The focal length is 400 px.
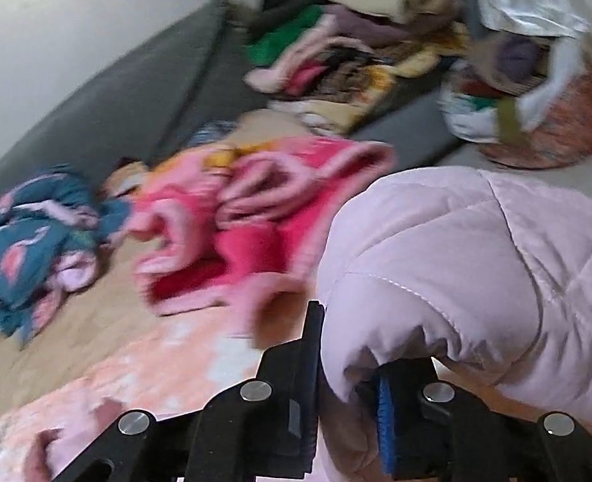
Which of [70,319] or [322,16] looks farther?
[322,16]

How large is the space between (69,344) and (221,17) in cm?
159.1

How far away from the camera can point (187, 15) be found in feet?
5.782

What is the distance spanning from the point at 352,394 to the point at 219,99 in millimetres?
1888

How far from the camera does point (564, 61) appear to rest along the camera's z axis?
34.64 inches

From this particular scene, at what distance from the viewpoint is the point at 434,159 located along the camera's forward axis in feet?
4.661

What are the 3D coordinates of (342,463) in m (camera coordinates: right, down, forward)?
(0.011, 0.059, 0.092)

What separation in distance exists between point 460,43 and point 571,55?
1.817 feet

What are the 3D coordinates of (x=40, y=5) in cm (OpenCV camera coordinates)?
(-148.3, -124.8, 156.7)

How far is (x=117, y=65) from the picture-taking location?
5.777ft

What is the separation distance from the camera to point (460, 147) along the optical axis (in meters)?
1.444

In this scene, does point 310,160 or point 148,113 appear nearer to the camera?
point 310,160

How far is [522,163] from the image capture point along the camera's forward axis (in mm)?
1131

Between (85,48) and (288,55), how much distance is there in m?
1.228

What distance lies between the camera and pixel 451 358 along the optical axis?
0.292ft

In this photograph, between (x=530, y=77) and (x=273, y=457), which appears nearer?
(x=273, y=457)

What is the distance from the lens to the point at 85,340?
0.774 meters

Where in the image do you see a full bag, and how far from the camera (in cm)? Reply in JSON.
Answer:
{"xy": [529, 102], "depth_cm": 96.9}
